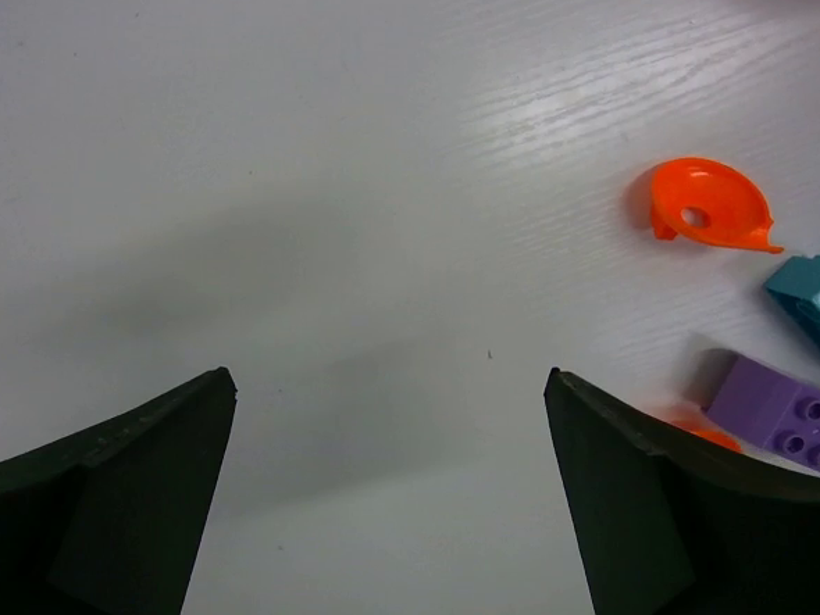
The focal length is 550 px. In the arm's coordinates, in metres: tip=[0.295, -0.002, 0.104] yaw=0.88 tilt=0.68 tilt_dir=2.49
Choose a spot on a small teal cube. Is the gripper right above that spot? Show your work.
Small teal cube: pixel (813, 286)
Going straight down, the gripper lands at: (403, 315)
Gap right in the image ~ 0.168 m
Gap up in the image ~ 0.016 m
Image right, in the arm's axes = (cos(yaw), sin(yaw)) = (cos(0.88), sin(0.88)) = (0.637, 0.771)
Image up, in the arm's axes = (-sin(yaw), cos(yaw)) = (-0.771, 0.637)
Move = gap right * image right + gap up * image up = 0.168 * (0.637, 0.771) + 0.016 * (-0.771, 0.637) = (0.095, 0.140) m
Goal = tip + move = (0.295, -0.002) + (0.095, 0.140) = (0.390, 0.138) m
Length of the move = sqrt(0.095**2 + 0.140**2) = 0.169 m
Lined up (within 0.02 m)? 0.169 >= 0.02, so no
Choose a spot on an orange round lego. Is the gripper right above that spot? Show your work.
Orange round lego: pixel (705, 203)
Going straight down, the gripper lands at: (403, 315)
Gap right in the image ~ 0.128 m
Gap up in the image ~ 0.050 m
Image right, in the arm's axes = (cos(yaw), sin(yaw)) = (cos(0.88), sin(0.88)) = (0.637, 0.771)
Image up, in the arm's axes = (-sin(yaw), cos(yaw)) = (-0.771, 0.637)
Move = gap right * image right + gap up * image up = 0.128 * (0.637, 0.771) + 0.050 * (-0.771, 0.637) = (0.043, 0.131) m
Goal = tip + move = (0.295, -0.002) + (0.043, 0.131) = (0.338, 0.129) m
Length of the move = sqrt(0.043**2 + 0.131**2) = 0.138 m
Lined up (within 0.02 m)? 0.138 >= 0.02, so no
